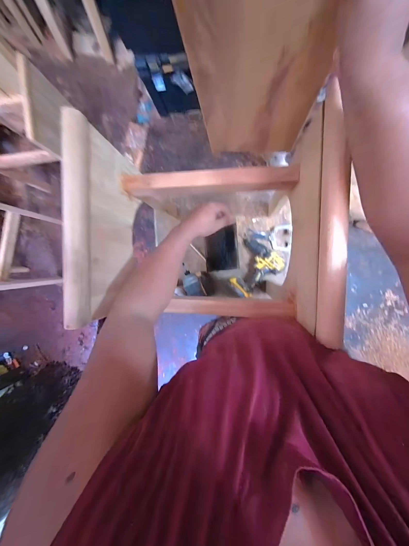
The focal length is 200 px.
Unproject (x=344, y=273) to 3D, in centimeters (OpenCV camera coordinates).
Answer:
(19.3, 0.0, 27.2)

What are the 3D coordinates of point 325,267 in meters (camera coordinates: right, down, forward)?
(0.175, -0.007, 0.286)

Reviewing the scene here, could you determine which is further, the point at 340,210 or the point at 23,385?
the point at 23,385

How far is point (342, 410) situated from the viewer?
0.166 metres

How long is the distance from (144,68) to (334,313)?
1.470 metres

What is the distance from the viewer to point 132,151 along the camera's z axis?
1434 mm

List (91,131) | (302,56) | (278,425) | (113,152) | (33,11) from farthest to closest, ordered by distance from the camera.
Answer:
(33,11)
(113,152)
(91,131)
(302,56)
(278,425)

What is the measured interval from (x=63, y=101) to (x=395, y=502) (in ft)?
5.558

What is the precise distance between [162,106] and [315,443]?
171.0cm

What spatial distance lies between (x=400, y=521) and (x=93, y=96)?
2100 millimetres

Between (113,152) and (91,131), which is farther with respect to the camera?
(113,152)

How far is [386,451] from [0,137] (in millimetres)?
2269

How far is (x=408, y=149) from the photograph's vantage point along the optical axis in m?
0.199

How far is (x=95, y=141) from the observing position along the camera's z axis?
38.0cm

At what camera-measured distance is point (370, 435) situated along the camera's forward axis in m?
0.144

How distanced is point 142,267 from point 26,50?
81.82 inches

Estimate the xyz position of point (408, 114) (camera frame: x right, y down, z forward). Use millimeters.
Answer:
(199, -154, 192)

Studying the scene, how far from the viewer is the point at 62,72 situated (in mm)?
1371

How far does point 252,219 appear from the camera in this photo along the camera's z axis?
0.842 meters

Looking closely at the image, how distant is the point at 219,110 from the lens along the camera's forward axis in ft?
1.192

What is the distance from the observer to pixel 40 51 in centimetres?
138.5

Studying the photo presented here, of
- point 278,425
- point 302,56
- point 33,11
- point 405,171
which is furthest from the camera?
point 33,11
